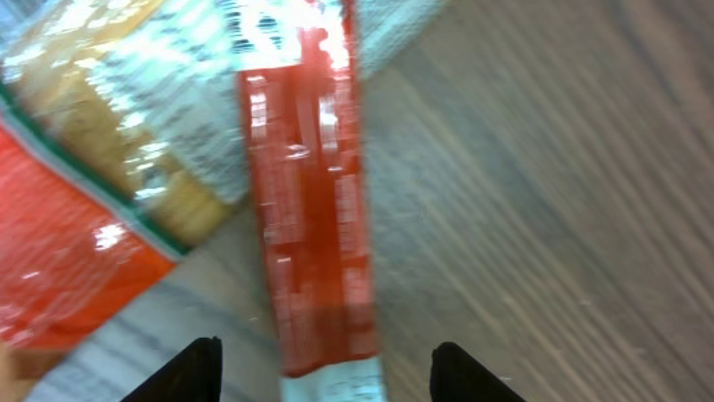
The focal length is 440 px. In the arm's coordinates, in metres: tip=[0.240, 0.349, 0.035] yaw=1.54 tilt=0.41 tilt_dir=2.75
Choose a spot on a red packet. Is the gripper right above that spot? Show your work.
Red packet: pixel (287, 8)
Where the gripper would land: (316, 327)
Gap right in the picture: about -0.009 m
Gap up in the picture: about 0.080 m
Picture right, in the arm's axes = (cos(yaw), sin(yaw)) = (cos(1.54), sin(1.54)) = (0.031, 1.000)
Picture up, in the arm's axes = (-sin(yaw), cos(yaw)) = (-1.000, 0.031)
Move = gap right * picture right + gap up * picture up = -0.009 * (0.031, 1.000) + 0.080 * (-1.000, 0.031) = (-0.080, -0.007) m
Target = tip + move = (0.240, 0.349) + (-0.080, -0.007) = (0.160, 0.342) m
Length of the move = sqrt((-0.080)^2 + (-0.007)^2) = 0.080 m
Lined up (within 0.02 m)? 0.080 >= 0.02, so no
